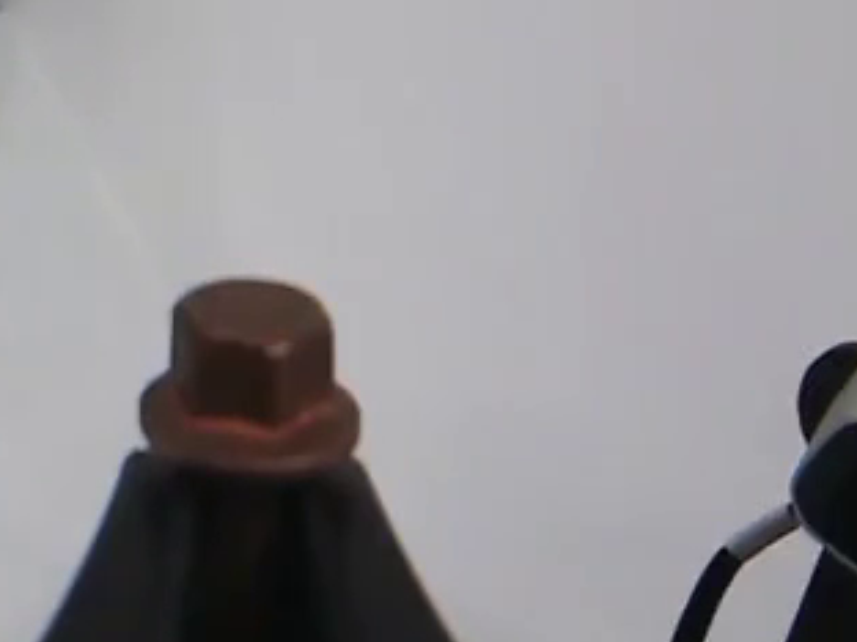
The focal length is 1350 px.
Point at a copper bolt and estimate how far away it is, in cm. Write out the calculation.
Location: (248, 399)
Edge pixels: (249, 281), (249, 470)
Size in pixels = 470 − 281 = 189 px
Physical size ≈ 1.5 cm
Depth = focal length × physical size / size in pixels = 1350 × 1.5 / 189 = 10.7 cm
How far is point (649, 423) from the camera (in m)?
0.513
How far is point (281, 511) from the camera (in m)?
0.102
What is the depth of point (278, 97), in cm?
58.4
